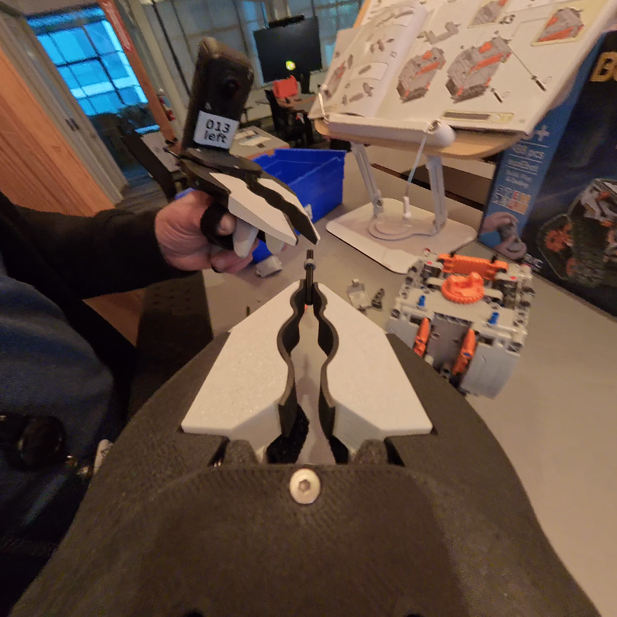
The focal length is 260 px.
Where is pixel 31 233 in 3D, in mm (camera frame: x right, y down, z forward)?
(-309, -83, 289)

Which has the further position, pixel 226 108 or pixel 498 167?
pixel 498 167

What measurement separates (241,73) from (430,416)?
0.942ft

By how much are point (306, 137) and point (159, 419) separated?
16.709 feet

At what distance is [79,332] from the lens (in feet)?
0.918

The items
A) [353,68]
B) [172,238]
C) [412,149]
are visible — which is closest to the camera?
[172,238]

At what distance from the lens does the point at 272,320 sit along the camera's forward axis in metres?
0.100

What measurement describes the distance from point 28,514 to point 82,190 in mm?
717

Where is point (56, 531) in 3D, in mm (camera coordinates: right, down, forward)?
(-176, 155, 180)

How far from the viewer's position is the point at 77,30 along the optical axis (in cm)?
421.8

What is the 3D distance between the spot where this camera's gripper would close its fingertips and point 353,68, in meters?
0.401

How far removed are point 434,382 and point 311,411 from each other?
0.670 ft

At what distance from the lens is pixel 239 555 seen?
0.135 feet

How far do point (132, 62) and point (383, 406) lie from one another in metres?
5.337

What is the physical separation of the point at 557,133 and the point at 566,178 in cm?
4.5

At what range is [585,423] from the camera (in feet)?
0.695

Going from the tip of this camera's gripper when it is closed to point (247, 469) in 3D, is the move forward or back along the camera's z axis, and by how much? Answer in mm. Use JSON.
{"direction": "back", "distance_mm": 101}

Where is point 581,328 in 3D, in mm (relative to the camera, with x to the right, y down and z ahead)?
(285, 21, 270)

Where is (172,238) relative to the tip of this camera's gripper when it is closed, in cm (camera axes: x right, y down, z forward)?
(-14.3, -5.8, 11.8)

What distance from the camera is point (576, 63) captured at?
206 millimetres

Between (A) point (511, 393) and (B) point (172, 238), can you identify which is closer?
(A) point (511, 393)

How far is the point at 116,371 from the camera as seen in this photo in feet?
1.016

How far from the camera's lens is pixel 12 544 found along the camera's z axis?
15.6cm

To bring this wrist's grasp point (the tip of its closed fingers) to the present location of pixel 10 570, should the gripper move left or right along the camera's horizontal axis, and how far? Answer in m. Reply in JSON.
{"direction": "left", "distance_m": 0.176}

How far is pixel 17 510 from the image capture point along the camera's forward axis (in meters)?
0.161

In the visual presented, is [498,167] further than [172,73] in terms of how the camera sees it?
No

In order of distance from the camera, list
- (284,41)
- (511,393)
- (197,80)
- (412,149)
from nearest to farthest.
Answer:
1. (197,80)
2. (511,393)
3. (412,149)
4. (284,41)
